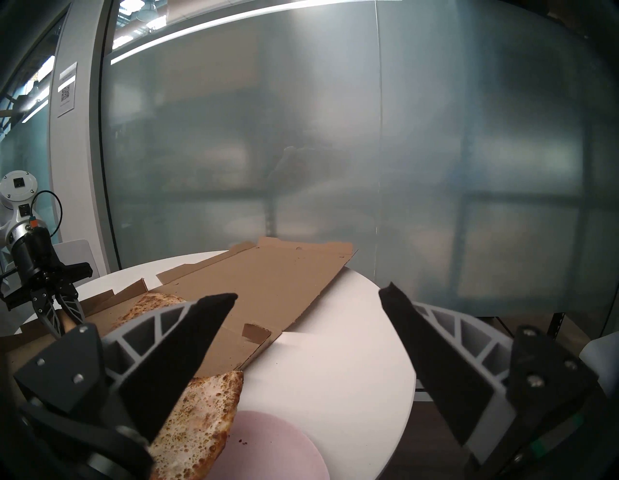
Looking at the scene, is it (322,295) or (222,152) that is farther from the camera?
(222,152)

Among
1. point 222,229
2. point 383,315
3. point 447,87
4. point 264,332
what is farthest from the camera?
point 222,229

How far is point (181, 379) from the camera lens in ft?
0.240

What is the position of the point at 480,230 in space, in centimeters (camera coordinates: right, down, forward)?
(64.0, -1.8, 79.9)

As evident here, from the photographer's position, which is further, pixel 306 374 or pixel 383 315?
pixel 383 315

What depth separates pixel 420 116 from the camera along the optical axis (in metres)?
0.748

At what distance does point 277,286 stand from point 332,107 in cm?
64.0

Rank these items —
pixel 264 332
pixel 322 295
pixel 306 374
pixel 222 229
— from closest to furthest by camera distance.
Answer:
pixel 306 374
pixel 264 332
pixel 322 295
pixel 222 229

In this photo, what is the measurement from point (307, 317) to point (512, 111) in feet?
3.128

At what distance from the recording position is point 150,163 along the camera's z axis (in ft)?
3.321

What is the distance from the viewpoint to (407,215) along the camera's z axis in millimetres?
843

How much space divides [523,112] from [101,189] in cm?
190.2

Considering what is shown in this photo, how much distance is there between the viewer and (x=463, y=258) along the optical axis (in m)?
0.838

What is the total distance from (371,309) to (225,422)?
376mm

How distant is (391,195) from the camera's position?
837 millimetres

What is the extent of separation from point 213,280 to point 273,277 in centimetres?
16.8

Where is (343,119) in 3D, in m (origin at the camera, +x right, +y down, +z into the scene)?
(0.132, -0.409, 0.805)

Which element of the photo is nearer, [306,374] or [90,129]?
[306,374]

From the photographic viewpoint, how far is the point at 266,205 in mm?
948

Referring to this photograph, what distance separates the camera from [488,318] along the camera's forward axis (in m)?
0.870

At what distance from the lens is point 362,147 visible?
816mm

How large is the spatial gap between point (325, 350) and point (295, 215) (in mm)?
623

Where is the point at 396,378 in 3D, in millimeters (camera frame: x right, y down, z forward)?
(127, 201, 307)
